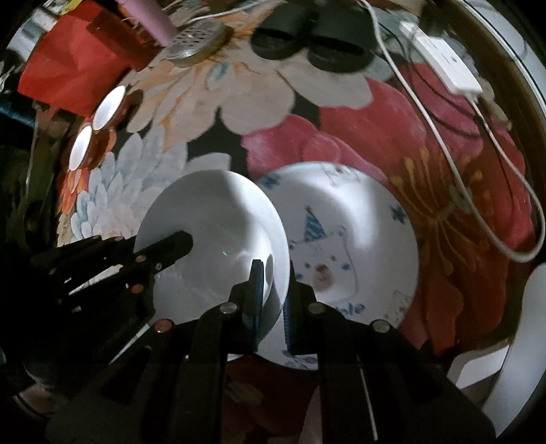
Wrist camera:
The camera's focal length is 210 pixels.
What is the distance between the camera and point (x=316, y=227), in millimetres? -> It's 192mm away.
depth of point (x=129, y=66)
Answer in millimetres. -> About 376mm.
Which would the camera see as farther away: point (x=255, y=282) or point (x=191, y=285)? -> I think point (x=191, y=285).
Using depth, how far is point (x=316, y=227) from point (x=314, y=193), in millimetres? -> Close to 32mm.
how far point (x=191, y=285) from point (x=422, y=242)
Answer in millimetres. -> ~241mm
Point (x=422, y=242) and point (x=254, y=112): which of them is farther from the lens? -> Point (x=254, y=112) is more distant.
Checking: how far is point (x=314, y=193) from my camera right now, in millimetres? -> Maybe 190mm.
